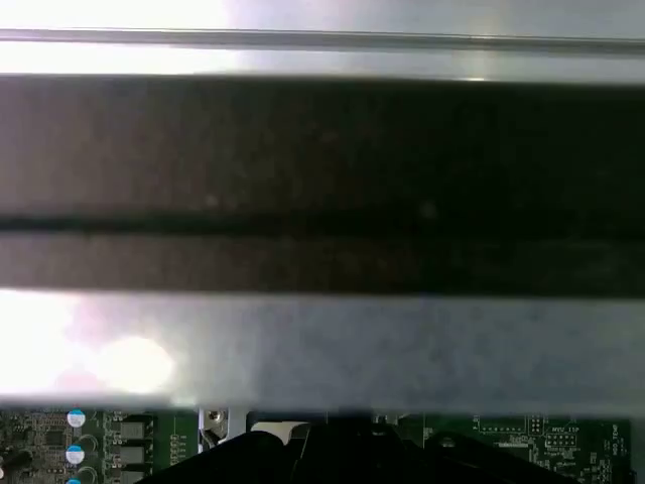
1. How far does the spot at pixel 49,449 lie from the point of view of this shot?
17.3 centimetres.
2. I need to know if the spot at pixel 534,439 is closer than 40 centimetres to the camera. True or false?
True.
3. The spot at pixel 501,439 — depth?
17.3 centimetres.
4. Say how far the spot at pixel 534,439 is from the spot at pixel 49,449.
21.2 centimetres.
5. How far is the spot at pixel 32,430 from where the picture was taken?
17.3 centimetres.
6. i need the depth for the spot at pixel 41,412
17.3 centimetres.
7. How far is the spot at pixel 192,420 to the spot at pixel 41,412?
6.7 centimetres.
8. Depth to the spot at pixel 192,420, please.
17.2 centimetres.
